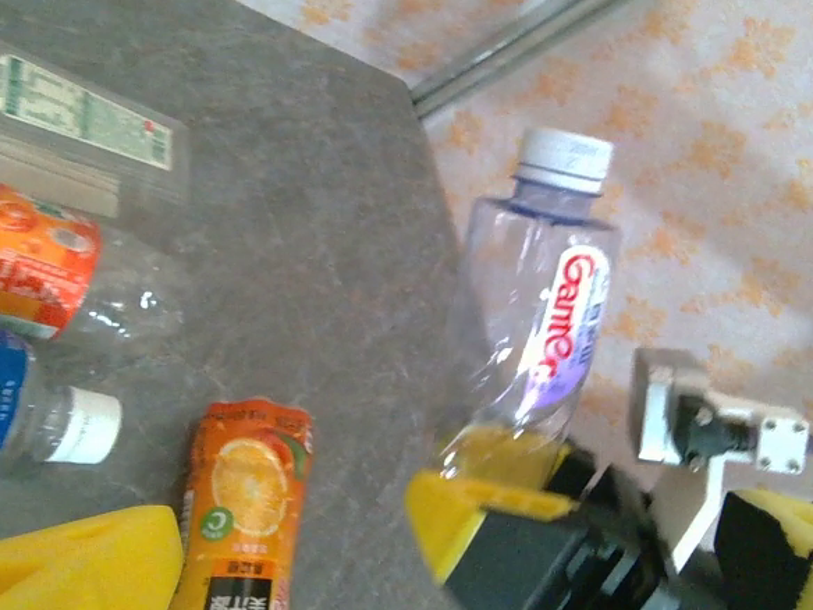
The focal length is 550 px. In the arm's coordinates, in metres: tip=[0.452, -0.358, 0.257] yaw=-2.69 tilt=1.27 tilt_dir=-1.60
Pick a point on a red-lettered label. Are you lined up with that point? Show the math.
Red-lettered label: pixel (550, 315)
Where the gripper would land if lowered straight down: left of the picture
Gap right in the picture ≈ 0.073 m
Gap up in the picture ≈ 0.081 m
Picture right, in the arm's axes = (cos(yaw), sin(yaw)) = (cos(-2.69), sin(-2.69)) = (-0.900, -0.436)
Picture up, in the arm's axes = (-sin(yaw), cos(yaw)) = (0.436, -0.900)
Move = gap right * picture right + gap up * picture up = 0.073 * (-0.900, -0.436) + 0.081 * (0.436, -0.900) = (-0.030, -0.105) m
New position = tip + move = (0.452, -0.358) + (-0.030, -0.105) = (0.422, -0.463) m
Length of the move = sqrt((-0.030)^2 + (-0.105)^2) = 0.109 m
Lined up (within 0.02 m)? 0.109 >= 0.02, so no
